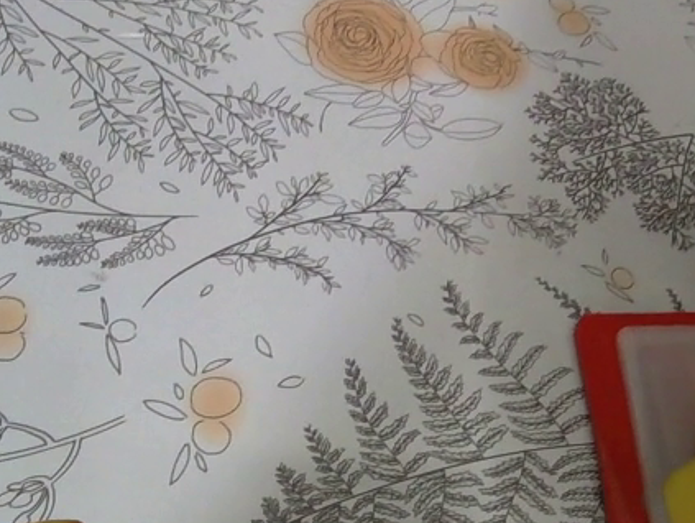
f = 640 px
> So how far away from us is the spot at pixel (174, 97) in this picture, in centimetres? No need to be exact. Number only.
20
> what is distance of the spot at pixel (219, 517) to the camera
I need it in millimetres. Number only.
154
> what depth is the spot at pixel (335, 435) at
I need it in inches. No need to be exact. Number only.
6
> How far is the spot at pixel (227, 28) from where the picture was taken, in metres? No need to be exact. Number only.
0.22
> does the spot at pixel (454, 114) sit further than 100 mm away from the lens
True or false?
true
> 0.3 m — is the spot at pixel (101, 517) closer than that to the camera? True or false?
true
